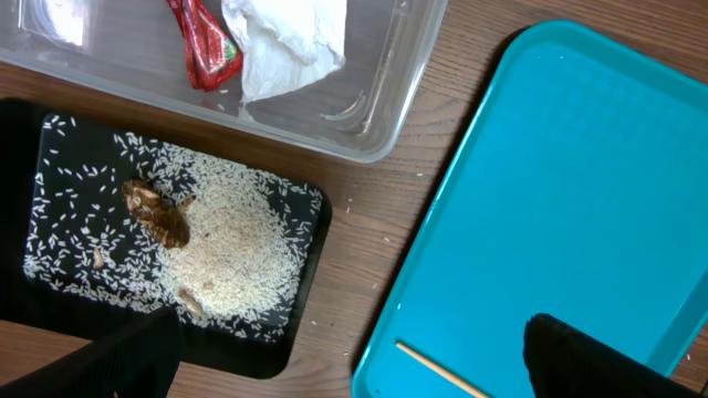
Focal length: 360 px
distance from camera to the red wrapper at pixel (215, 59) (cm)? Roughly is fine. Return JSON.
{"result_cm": 28}

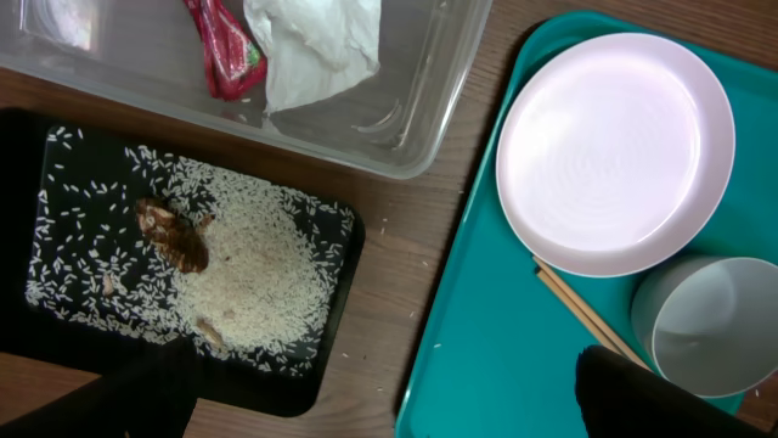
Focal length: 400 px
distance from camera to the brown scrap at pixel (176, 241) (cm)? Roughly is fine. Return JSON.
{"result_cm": 30}

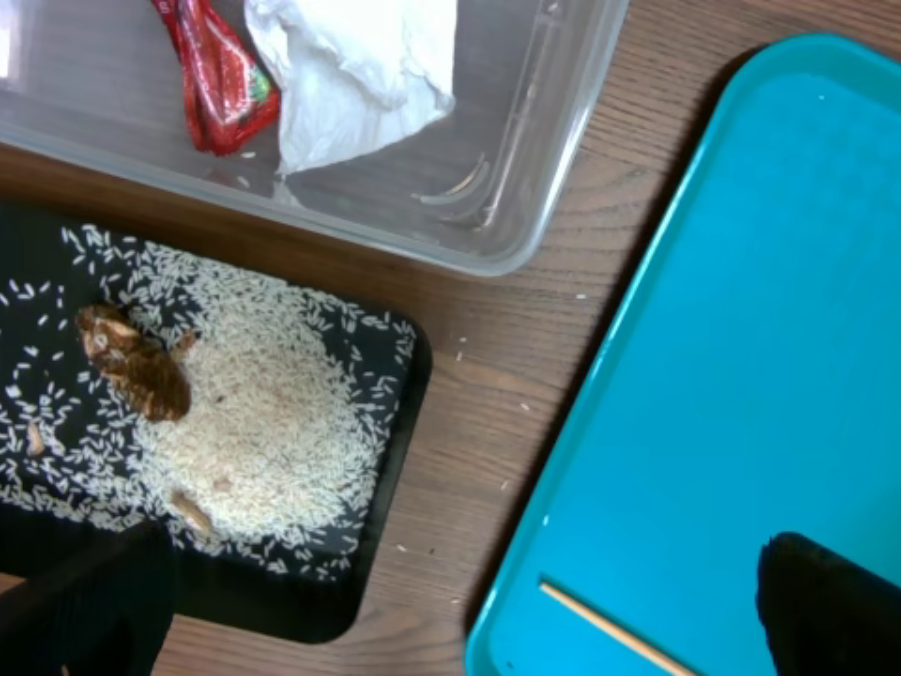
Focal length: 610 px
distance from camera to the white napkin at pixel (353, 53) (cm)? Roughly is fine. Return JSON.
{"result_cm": 26}

